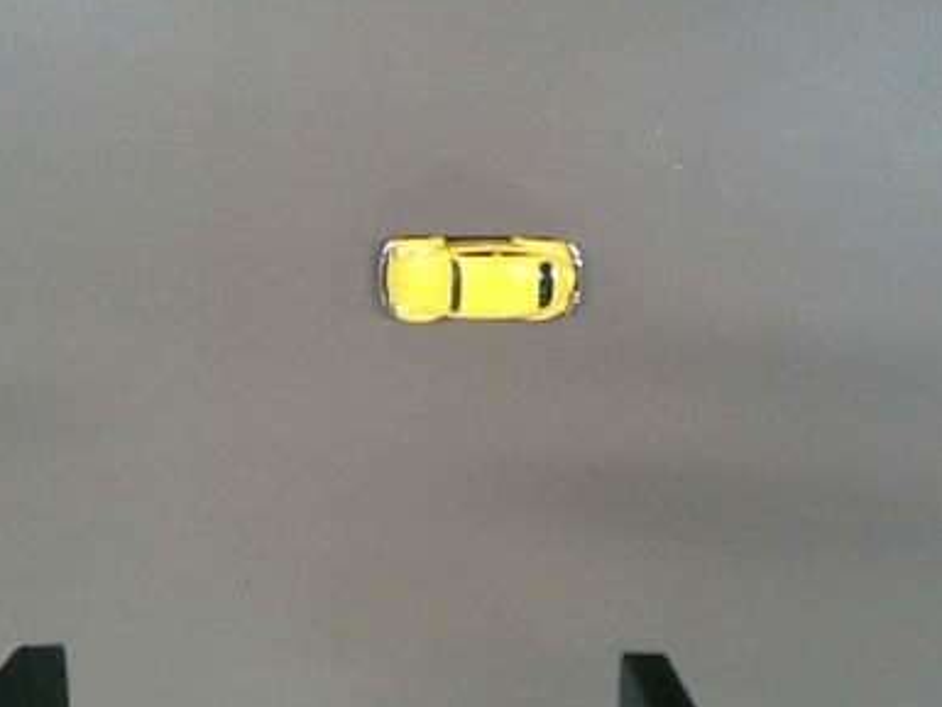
How big is the gap between the gripper tips and the tiny yellow beetle car at column 478, row 277? A rough figure will do. Use a full sentence.

The straight-line distance between the gripper tips and the tiny yellow beetle car at column 478, row 277 is 36 cm.

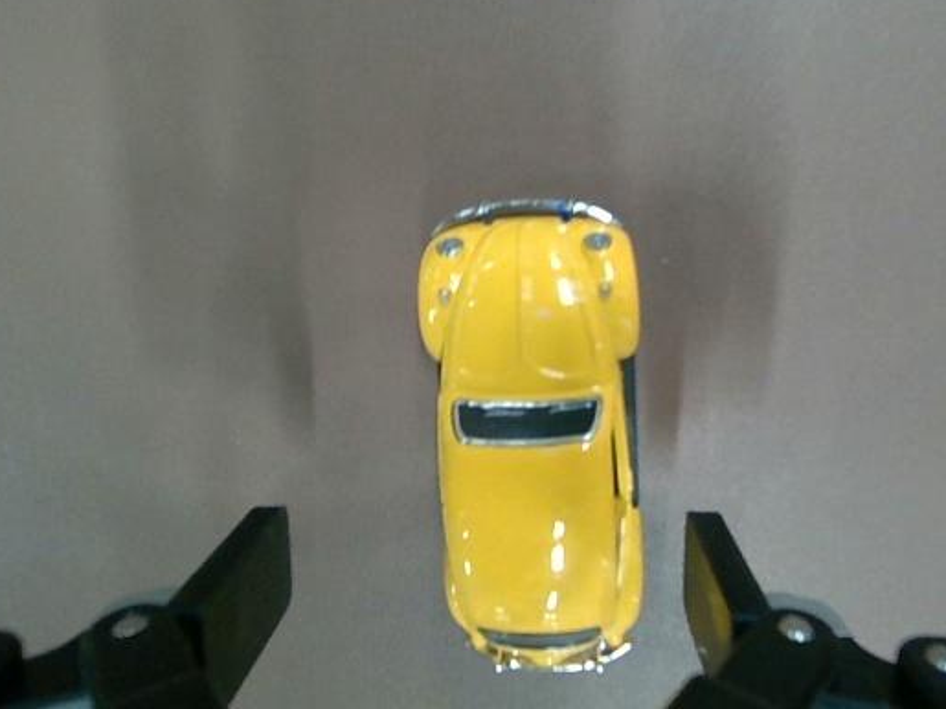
How big is the gap between the gripper tips and the yellow beetle car at column 537, row 461? A rough figure will do. Use a full sentence.

The straight-line distance between the gripper tips and the yellow beetle car at column 537, row 461 is 4 cm.

